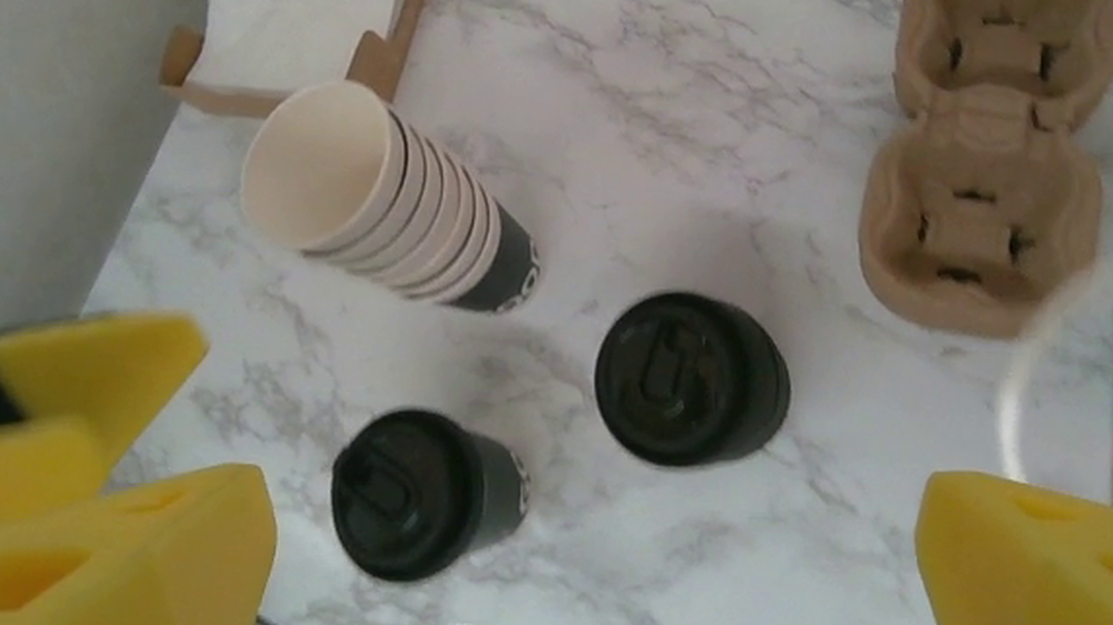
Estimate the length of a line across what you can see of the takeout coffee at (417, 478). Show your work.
Real size ≈ 8.2 cm
Opposite edges: (384, 416), (460, 556)
Size in the image = √((460 − 384)² + (556 − 416)²) = 159 px
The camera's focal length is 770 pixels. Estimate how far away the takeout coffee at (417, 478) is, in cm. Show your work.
Depth = focal length × real size ÷ size in the image = 770 × 8.2 ÷ 159 = 39.7 cm
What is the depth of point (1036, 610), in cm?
7.0
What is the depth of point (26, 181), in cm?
66.6
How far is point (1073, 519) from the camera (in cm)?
7.5
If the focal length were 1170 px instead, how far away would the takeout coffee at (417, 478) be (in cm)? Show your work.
Depth = focal length × real size ÷ size in the image = 1170 × 8.2 ÷ 159 = 60.3 cm
